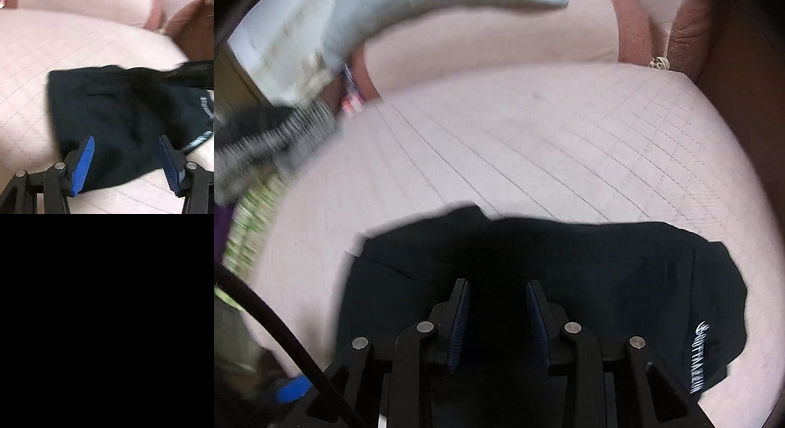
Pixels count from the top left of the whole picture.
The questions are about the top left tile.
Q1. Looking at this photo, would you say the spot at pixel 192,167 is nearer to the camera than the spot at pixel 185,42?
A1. yes

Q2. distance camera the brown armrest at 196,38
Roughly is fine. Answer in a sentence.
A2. The brown armrest at 196,38 sits about 596 mm away.

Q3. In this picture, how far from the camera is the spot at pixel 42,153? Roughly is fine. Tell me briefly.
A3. Looks like 163 mm.

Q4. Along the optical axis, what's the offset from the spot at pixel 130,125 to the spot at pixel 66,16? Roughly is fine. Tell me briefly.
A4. 244 mm farther.

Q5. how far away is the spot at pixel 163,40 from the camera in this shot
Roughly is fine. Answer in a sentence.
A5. The camera is 633 mm from the spot at pixel 163,40.

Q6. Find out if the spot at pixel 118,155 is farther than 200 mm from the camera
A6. no

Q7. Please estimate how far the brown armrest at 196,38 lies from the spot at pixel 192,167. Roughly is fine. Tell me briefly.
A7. Around 805 mm, point to point.

